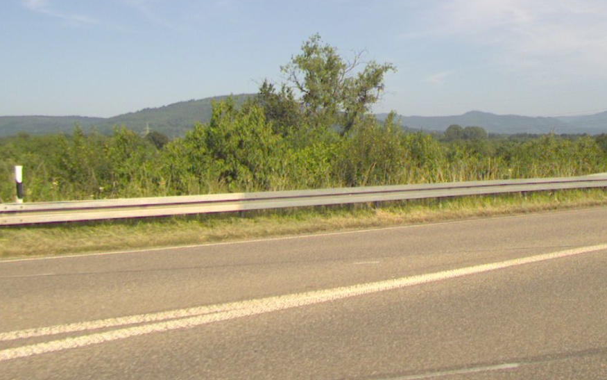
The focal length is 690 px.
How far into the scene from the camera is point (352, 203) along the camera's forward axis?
1436 centimetres

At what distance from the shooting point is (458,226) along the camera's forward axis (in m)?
13.1

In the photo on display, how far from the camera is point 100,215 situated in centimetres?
1125

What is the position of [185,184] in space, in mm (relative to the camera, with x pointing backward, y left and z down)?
(-18667, 3150, -164)

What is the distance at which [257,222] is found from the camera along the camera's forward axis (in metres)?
13.0

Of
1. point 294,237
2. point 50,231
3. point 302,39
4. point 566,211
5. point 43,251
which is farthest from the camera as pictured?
point 302,39

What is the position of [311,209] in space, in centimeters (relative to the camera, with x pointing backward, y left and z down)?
(-1386, -18, 36)

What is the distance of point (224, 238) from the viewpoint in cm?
1170

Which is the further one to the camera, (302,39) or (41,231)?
(302,39)

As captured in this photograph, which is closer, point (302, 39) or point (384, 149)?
point (384, 149)

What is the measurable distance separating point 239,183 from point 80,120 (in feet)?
15.9

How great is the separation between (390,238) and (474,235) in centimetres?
144

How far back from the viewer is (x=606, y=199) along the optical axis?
18769 mm

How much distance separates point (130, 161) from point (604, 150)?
21.2 metres

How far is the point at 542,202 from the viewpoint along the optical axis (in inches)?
697

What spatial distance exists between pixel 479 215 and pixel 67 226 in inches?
347

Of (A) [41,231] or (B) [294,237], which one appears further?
(B) [294,237]

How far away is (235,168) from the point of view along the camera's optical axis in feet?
67.5

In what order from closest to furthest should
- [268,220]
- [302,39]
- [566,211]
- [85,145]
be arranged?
[268,220]
[566,211]
[85,145]
[302,39]

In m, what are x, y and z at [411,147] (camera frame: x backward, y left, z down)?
(-22.11, -3.48, -1.31)

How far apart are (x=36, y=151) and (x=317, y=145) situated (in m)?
9.53

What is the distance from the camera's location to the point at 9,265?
9165 millimetres

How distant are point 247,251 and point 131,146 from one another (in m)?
14.6
